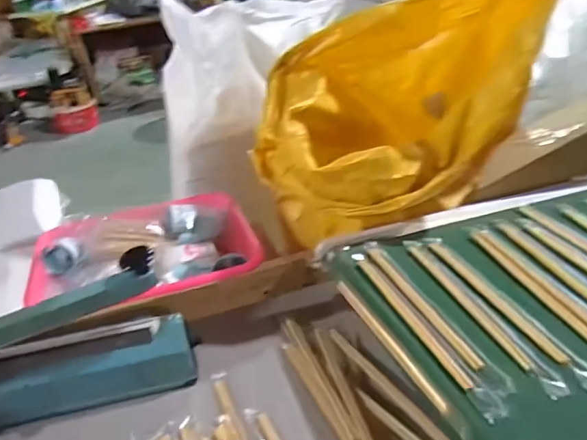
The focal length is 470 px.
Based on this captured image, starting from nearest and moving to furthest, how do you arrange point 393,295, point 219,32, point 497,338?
point 497,338, point 393,295, point 219,32

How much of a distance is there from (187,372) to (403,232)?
13.77 inches

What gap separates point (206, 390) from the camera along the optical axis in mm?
589

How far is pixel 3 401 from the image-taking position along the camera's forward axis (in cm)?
53.6

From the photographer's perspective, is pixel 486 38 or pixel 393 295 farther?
pixel 486 38

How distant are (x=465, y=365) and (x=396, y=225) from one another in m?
0.242

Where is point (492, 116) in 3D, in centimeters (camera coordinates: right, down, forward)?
(25.4, -13.5, 65.7)

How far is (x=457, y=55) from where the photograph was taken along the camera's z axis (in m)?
0.808

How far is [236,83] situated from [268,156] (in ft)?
0.980

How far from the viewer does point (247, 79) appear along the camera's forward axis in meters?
1.004

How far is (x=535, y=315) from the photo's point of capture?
1.768ft

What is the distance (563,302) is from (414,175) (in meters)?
0.223

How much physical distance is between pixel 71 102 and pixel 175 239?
2.169 meters

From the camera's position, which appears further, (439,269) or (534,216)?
(534,216)

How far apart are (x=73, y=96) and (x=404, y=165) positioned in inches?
95.67

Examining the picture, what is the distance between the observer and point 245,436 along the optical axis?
0.530 metres

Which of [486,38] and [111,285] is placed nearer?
[111,285]

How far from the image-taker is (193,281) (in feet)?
2.293

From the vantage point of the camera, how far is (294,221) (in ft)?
2.691

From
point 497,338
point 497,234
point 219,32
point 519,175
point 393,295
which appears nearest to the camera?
point 497,338

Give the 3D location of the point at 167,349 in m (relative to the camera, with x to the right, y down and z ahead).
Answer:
(-0.158, 0.161, 0.569)

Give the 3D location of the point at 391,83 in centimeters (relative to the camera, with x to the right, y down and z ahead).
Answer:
(16.9, -24.3, 86.8)

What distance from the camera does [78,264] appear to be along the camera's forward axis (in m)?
0.752
